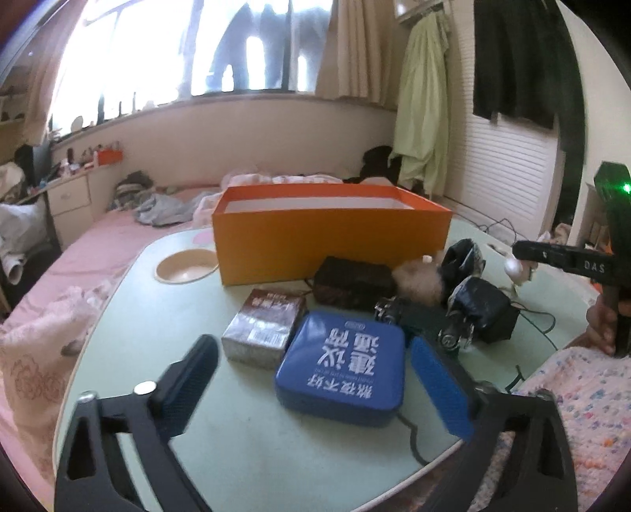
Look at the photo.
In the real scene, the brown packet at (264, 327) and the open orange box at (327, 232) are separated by 99 millimeters, point to point.
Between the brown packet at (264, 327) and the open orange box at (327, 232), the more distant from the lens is the open orange box.
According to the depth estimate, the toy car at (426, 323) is 146 millimeters from the camera.
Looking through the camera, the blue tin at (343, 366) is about 115 millimeters away.
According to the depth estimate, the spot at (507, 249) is 333 millimeters from the camera.
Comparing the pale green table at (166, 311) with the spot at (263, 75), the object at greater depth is the spot at (263, 75).
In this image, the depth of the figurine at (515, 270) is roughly 176 millimeters.
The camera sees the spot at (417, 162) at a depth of 1018 millimeters.
